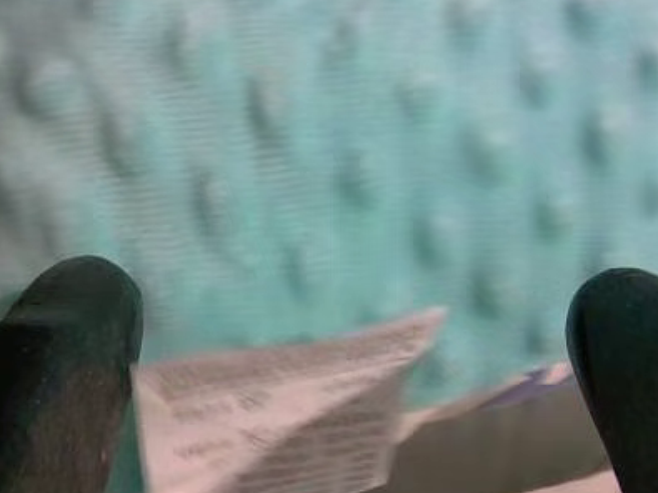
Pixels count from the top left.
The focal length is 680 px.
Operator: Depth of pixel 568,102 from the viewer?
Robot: approx. 14 cm
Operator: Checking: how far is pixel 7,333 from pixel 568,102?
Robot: approx. 12 cm
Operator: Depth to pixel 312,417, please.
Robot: approx. 13 cm
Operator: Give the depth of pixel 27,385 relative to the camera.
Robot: approx. 7 cm
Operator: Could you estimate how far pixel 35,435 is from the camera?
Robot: approx. 6 cm
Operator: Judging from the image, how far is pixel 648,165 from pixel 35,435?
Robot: approx. 13 cm
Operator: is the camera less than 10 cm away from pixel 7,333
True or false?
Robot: true
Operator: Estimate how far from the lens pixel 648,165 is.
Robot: approx. 14 cm
